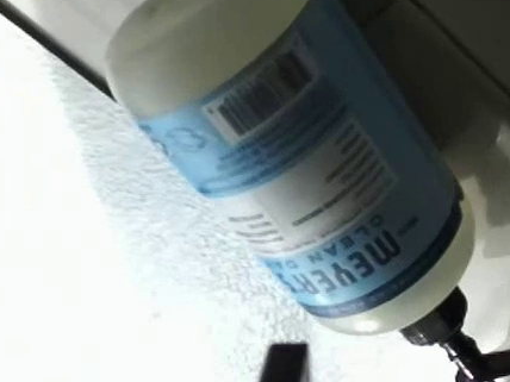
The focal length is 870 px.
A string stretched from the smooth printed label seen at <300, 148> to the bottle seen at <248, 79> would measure 2.4 cm.
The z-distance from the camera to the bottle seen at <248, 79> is 22.0 cm.
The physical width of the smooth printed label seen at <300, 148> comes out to 6.2 cm.
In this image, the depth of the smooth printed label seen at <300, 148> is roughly 23.4 cm.
